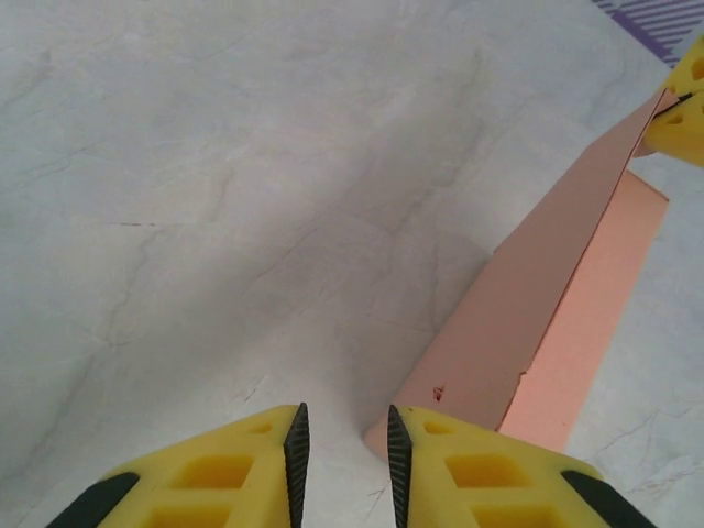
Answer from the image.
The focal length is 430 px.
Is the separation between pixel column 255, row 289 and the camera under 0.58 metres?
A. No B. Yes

B. Yes

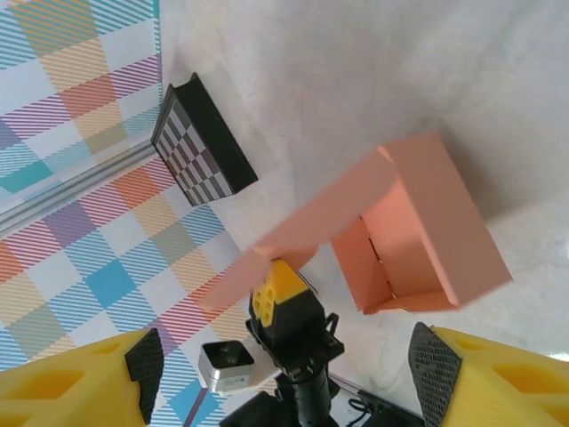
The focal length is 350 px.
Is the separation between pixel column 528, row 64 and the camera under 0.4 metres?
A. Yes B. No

A. Yes

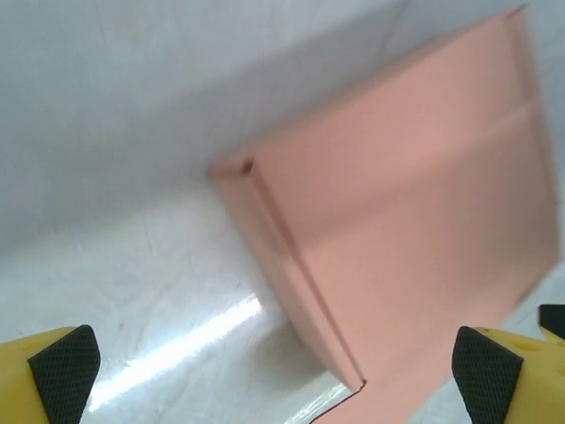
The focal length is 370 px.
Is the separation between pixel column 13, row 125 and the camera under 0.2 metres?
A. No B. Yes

B. Yes

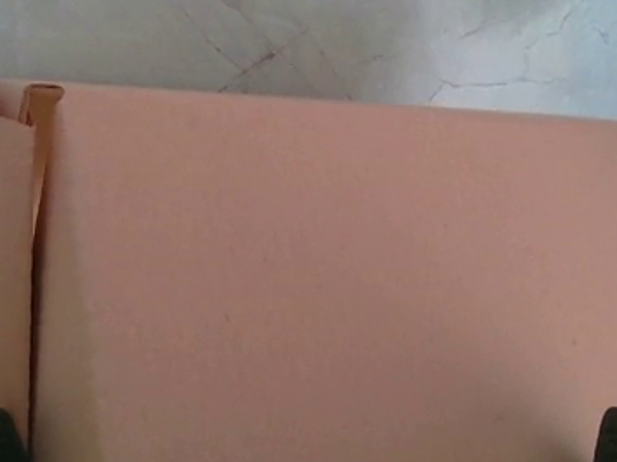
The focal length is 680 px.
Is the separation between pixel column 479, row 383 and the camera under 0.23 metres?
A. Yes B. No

A. Yes

